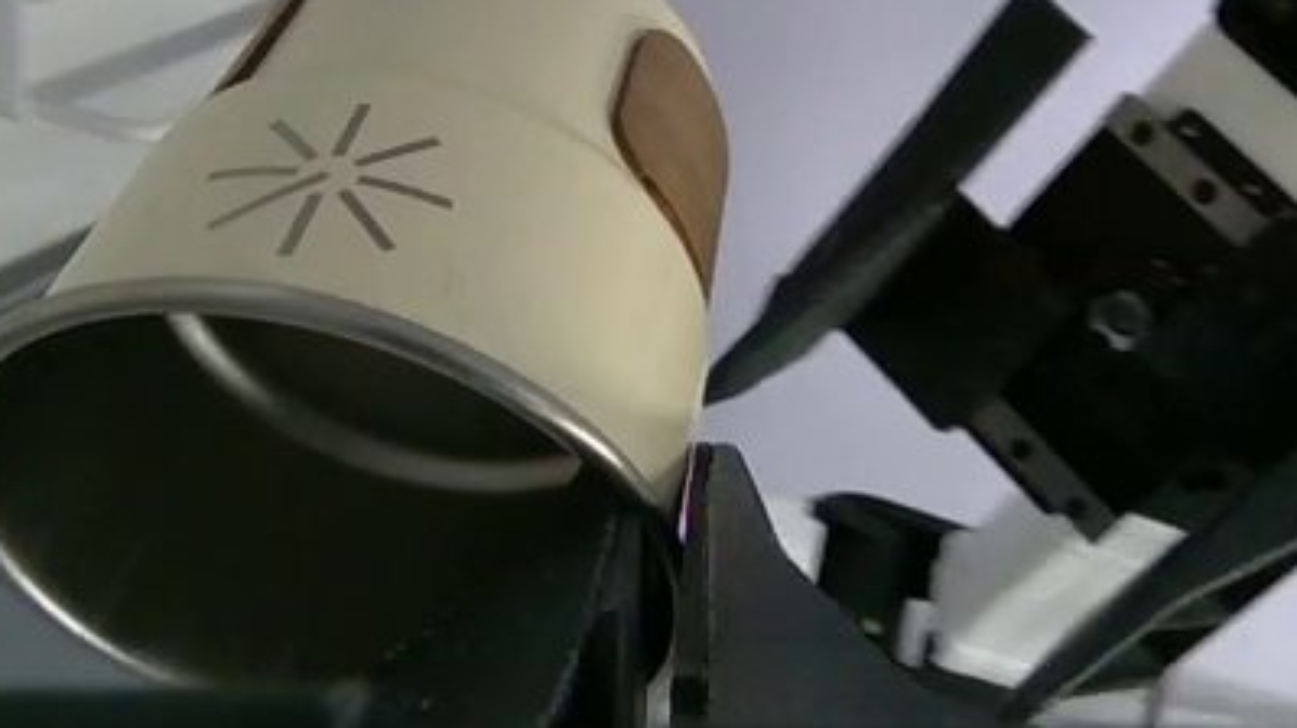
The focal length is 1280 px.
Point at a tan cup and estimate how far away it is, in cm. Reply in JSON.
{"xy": [385, 323], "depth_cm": 11.0}
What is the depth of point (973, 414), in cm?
32.8
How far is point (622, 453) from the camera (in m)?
0.119
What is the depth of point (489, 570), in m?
0.169
